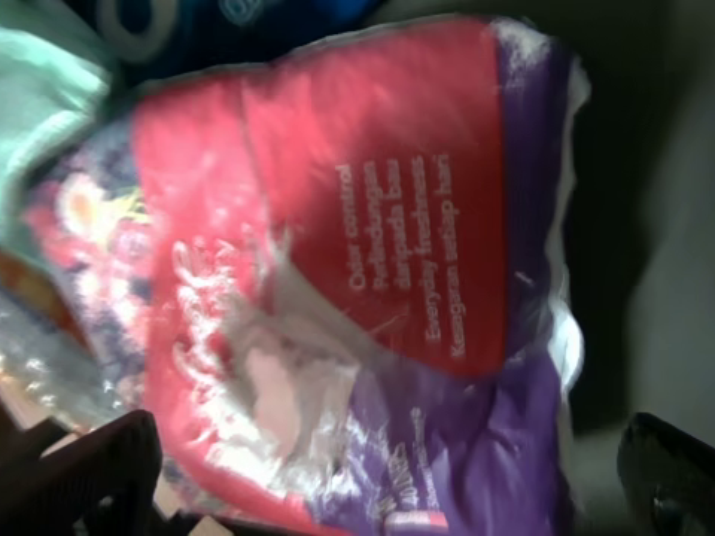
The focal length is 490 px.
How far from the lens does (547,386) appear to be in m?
0.10

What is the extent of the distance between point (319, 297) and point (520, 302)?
0.138ft

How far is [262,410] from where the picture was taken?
11.0cm

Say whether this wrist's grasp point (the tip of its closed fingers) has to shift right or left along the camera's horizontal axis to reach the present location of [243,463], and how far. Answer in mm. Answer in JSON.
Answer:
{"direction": "left", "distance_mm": 31}

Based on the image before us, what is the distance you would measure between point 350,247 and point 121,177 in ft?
0.18

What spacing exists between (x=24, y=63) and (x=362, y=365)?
10.1cm

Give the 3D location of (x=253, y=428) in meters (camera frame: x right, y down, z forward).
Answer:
(-0.023, 0.036, 0.111)

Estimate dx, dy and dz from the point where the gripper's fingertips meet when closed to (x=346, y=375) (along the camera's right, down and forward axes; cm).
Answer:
(-0.7, -1.1, 0.9)

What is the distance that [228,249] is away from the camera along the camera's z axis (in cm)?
10.9

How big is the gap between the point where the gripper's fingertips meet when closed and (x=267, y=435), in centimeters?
2.9

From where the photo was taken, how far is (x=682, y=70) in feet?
0.35

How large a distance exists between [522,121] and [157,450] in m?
0.10

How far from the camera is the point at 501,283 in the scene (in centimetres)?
9.5

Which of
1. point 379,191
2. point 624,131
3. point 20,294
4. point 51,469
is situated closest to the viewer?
point 51,469

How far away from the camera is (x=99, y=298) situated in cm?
12.3

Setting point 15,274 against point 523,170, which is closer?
point 523,170

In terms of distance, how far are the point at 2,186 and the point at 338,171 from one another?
8.4 cm

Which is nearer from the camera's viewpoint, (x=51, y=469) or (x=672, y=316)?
(x=51, y=469)

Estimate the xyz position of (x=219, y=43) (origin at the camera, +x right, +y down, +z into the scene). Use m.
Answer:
(-0.039, -0.063, 0.138)

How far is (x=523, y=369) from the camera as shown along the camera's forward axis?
0.10 m

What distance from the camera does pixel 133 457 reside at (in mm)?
93

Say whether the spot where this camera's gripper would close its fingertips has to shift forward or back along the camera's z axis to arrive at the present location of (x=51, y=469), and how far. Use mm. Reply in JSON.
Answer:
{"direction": "back", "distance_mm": 23}

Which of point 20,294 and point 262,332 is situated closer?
point 262,332

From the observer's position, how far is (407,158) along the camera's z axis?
9.3 cm

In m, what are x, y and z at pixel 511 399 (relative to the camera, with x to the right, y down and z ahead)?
(0.032, 0.027, 0.097)

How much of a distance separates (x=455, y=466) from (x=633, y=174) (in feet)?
0.28

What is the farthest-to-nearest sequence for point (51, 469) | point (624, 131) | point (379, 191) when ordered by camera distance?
point (624, 131)
point (379, 191)
point (51, 469)
